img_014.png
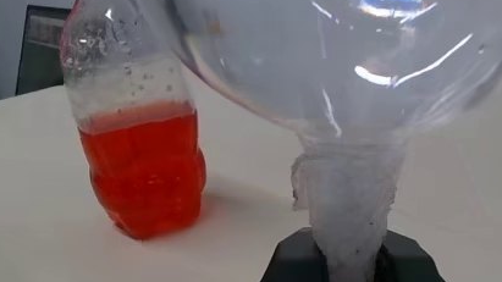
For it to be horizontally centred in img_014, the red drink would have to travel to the right.
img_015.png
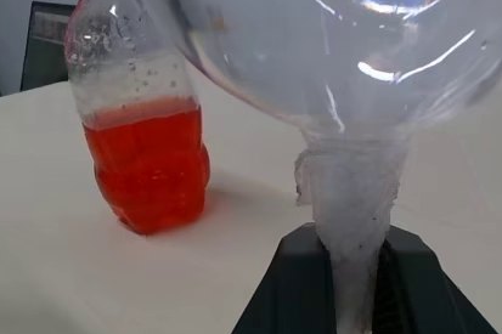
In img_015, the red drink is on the left.
